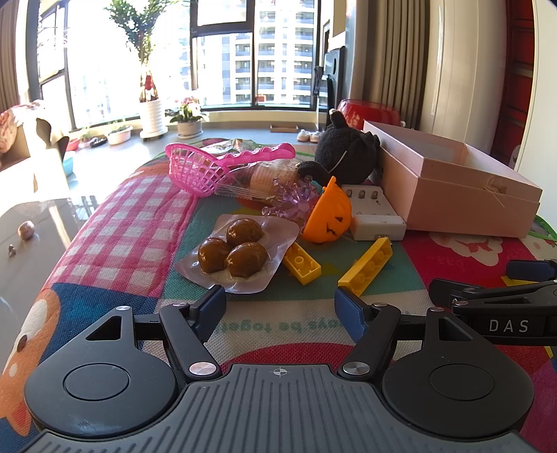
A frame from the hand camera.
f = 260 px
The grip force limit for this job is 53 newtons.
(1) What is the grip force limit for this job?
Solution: The grip force limit is 53 newtons.
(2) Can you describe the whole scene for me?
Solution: A table covered with a patterned cloth holds a jumble of small objects, including a pink openwork piece, a black rounded item and some yellow and orange pieces, with an open box on the right. Black gripper parts show at the bottom and right edge of the view. Behind the table are large windows with curtains, a tall potted plant and a smaller one with flowers.
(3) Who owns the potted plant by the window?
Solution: I can't tell who owns the plant from a photo.
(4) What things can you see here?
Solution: I can see a patterned cloth, a pale dish-like piece with brown glossy rounded things, a pink openwork item, a black rounded object, yellow and orange pieces, an open box, potted plants, curtains, windows and black gripper parts.
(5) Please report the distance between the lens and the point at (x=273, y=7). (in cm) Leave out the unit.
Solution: 196.3
